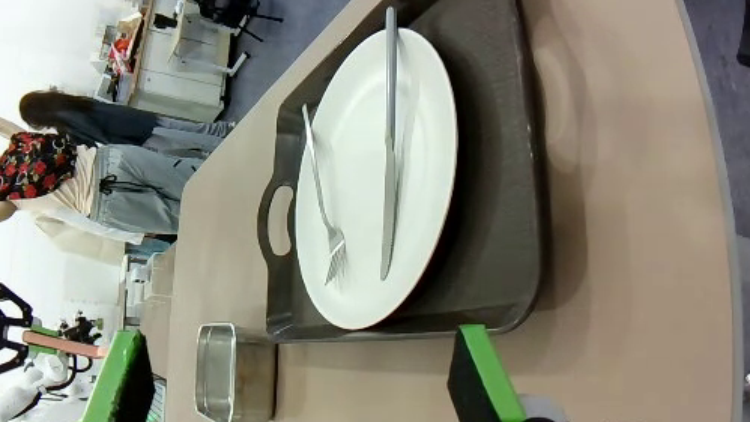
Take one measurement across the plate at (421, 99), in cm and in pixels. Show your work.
True size ≈ 26.0 cm
Edges: (363, 327), (390, 8)
Size in the image = √((390 - 363)² + (327 - 8)²) = 320 px
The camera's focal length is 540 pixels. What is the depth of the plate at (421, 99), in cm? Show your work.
Distance = focal length · true size / size in the image = 540 · 26.0 / 320 = 43.9 cm
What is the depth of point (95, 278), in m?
4.944
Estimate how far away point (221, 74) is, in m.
4.735
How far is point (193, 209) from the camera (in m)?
1.151
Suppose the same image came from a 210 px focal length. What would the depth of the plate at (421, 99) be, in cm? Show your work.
Distance = focal length · true size / size in the image = 210 · 26.0 / 320 = 17.1 cm
